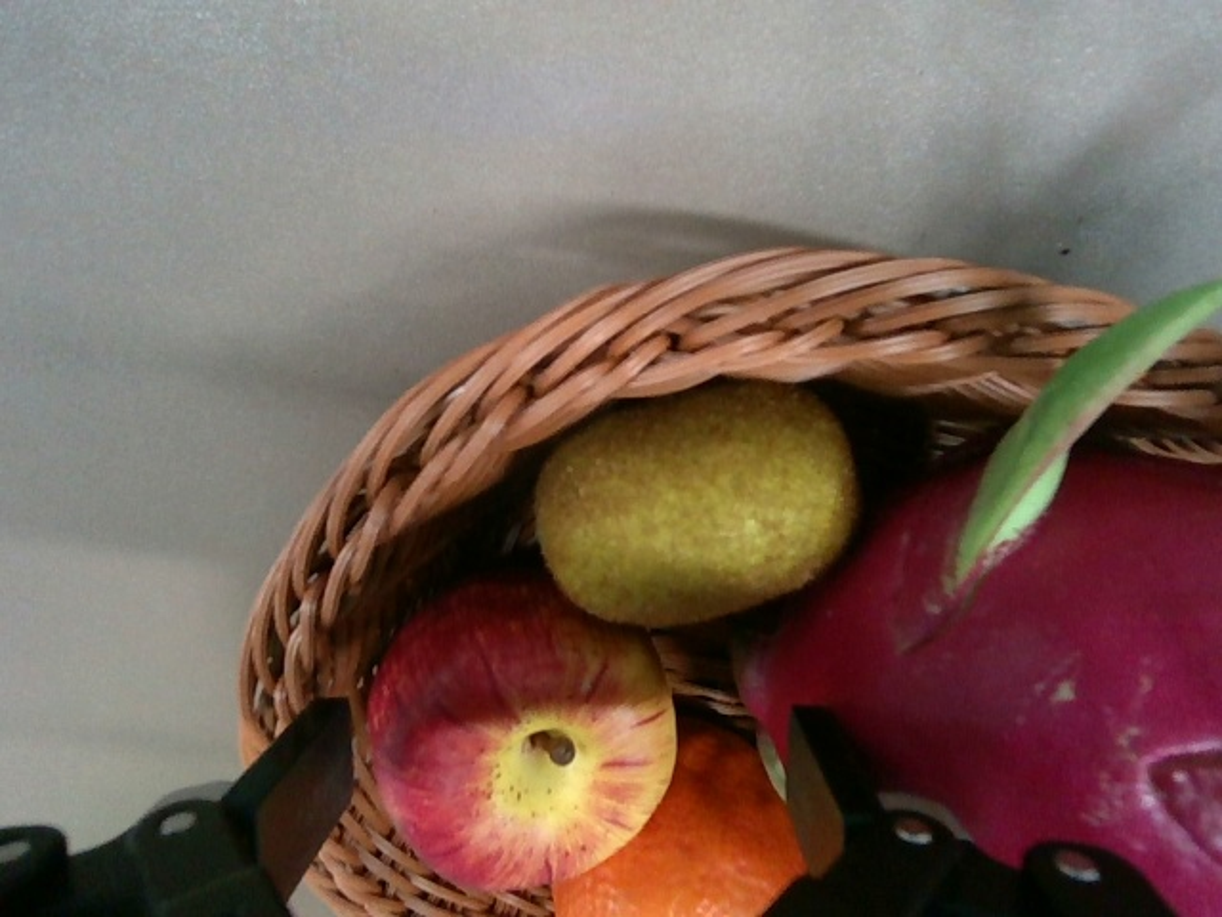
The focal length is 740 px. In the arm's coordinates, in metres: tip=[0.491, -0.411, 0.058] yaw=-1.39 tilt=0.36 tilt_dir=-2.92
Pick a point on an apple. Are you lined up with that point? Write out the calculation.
Apple: pixel (524, 740)
Where the gripper would land: (570, 746)
Gap right in the picture ≈ -0.010 m
Gap up in the picture ≈ 0.009 m
Picture right, in the arm's axes = (cos(yaw), sin(yaw)) = (cos(-1.39), sin(-1.39)) = (0.180, -0.984)
Picture up, in the arm's axes = (-sin(yaw), cos(yaw)) = (0.984, 0.180)
Move = gap right · picture right + gap up · picture up = -0.010 · (0.180, -0.984) + 0.009 · (0.984, 0.180) = (0.007, 0.011) m
New position = tip + move = (0.491, -0.411) + (0.007, 0.011) = (0.498, -0.400) m
Length of the move = √(0.007² + 0.011²) = 0.013 m
Lined up (within 0.02 m)? 0.013 < 0.02, so yes
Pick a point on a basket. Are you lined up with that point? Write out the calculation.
Basket: pixel (944, 342)
Where the gripper would land: (570, 746)
Gap right in the picture ≈ 0.068 m
Gap up in the picture ≈ 0.091 m
Picture right, in the arm's axes = (cos(yaw), sin(yaw)) = (cos(-1.39), sin(-1.39)) = (0.180, -0.984)
Picture up, in the arm's axes = (-sin(yaw), cos(yaw)) = (0.984, 0.180)
Move = gap right · picture right + gap up · picture up = 0.068 · (0.180, -0.984) + 0.091 · (0.984, 0.180) = (0.102, -0.051) m
New position = tip + move = (0.491, -0.411) + (0.102, -0.051) = (0.593, -0.462) m
Length of the move = √(0.102² + (-0.051)²) = 0.114 m
Lined up (within 0.02 m)? 0.114 ≥ 0.02, so no
